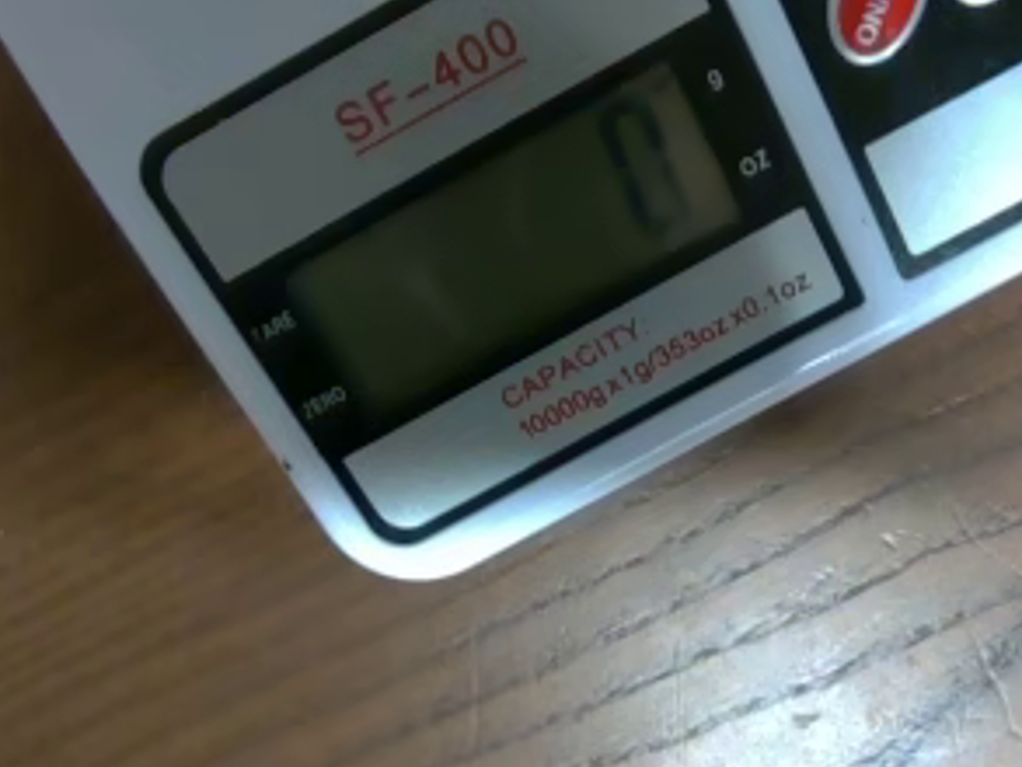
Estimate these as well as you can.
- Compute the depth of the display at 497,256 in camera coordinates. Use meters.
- 0.135 meters.
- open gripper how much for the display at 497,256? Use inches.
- 0.8 inches.
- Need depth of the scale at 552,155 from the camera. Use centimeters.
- 13.2 centimeters.
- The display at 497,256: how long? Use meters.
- 0.051 meters.
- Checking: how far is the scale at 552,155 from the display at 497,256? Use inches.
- 0.5 inches.
